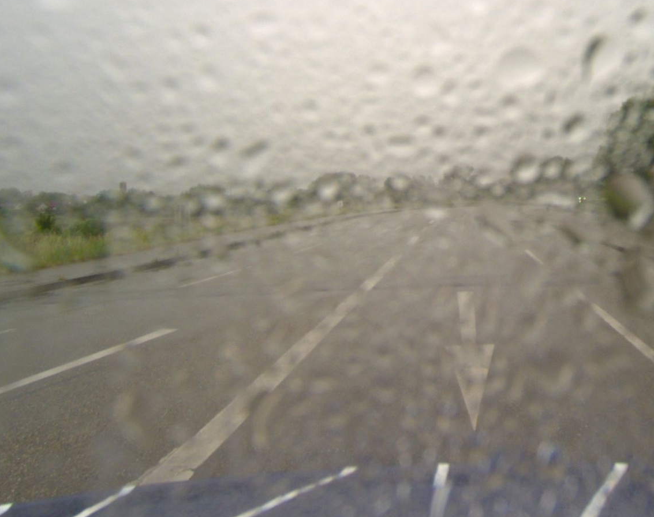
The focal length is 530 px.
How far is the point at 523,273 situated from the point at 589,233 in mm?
10030

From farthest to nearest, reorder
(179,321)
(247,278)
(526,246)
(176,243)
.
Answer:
1. (176,243)
2. (526,246)
3. (247,278)
4. (179,321)

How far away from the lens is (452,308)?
24.8ft

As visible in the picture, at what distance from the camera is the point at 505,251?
14.1 m

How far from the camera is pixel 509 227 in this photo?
22650mm

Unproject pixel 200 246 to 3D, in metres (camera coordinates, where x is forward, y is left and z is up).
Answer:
(20.64, 4.30, 0.53)

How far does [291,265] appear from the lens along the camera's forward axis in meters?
14.3

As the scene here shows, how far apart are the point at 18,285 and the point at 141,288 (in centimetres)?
293

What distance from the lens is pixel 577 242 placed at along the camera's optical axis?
15265 millimetres

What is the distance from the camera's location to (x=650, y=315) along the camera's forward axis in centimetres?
628

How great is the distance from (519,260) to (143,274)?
9.69 metres

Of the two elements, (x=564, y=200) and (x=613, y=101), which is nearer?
(x=613, y=101)

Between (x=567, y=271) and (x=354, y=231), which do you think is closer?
(x=567, y=271)

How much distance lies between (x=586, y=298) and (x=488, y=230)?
15.0 meters

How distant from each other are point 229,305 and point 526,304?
4.95 metres

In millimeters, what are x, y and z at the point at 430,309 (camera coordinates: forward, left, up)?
(7666, -1571, -741)

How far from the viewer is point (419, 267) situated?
1195cm

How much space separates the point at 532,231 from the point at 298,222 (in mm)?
16908

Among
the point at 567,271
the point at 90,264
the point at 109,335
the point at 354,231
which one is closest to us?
the point at 109,335

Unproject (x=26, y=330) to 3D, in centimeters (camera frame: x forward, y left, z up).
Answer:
(918, 425, -99)

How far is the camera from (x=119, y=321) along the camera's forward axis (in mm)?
9067

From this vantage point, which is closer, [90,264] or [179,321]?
[179,321]

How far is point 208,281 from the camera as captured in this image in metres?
12.9
